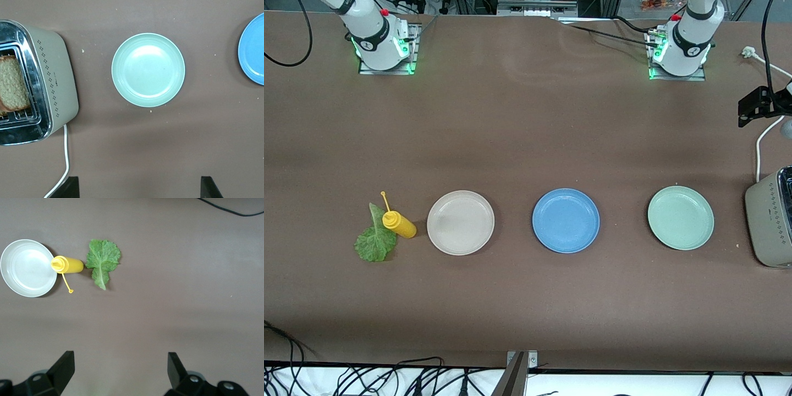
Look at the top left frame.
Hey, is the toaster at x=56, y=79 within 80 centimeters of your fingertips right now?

Yes.

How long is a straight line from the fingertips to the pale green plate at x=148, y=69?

Roughly 43.7 centimeters.

